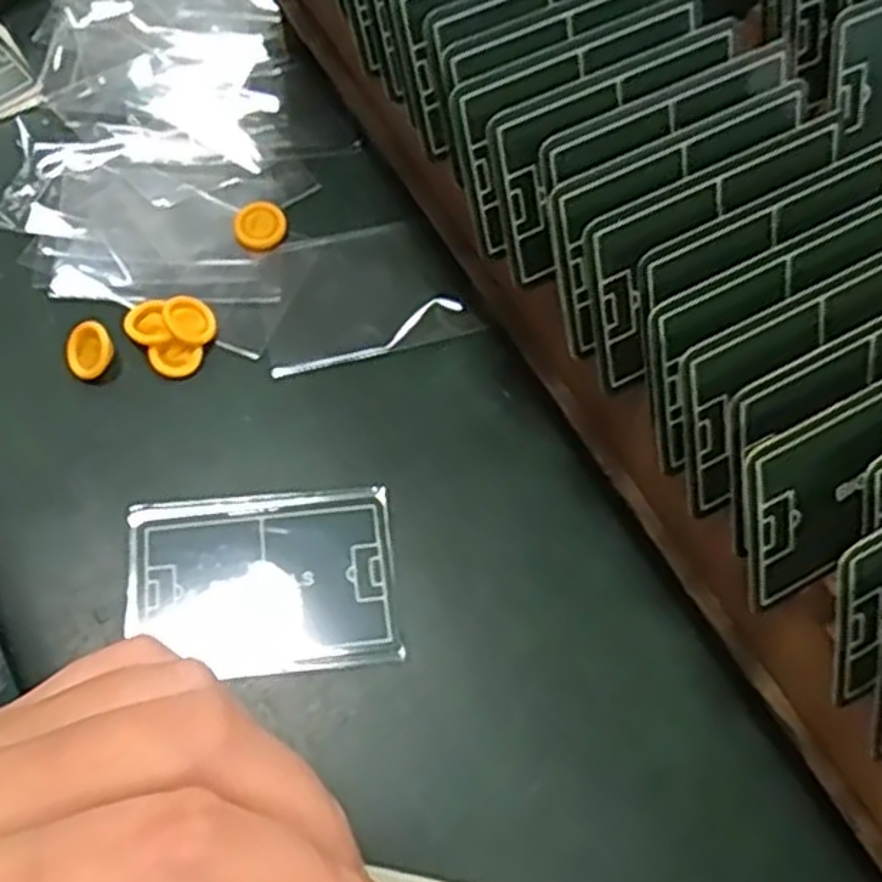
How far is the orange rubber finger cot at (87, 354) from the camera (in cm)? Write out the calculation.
Endpoints: (89, 319), (89, 382)
Real size ≈ 2.3 cm
Size in pixels = 382 − 319 = 63 px
Focal length ≈ 920 px
Distance = focal length × real size / size in pixels = 920 × 2.3 / 63 = 33.6 cm
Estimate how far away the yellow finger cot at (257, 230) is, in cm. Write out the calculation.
Endpoints: (232, 226), (288, 226)
Real size ≈ 2.2 cm
Size in pixels = 288 − 232 = 56 px
Distance = focal length × real size / size in pixels = 920 × 2.2 / 56 = 36.1 cm
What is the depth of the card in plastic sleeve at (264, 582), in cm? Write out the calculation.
Endpoints: (126, 595), (394, 573)
Real size ≈ 9.0 cm
Size in pixels = √((394 − 126)² + (595 − 573)²) = 269 px
Distance = focal length × real size / size in pixels = 920 × 9.0 / 269 = 30.8 cm
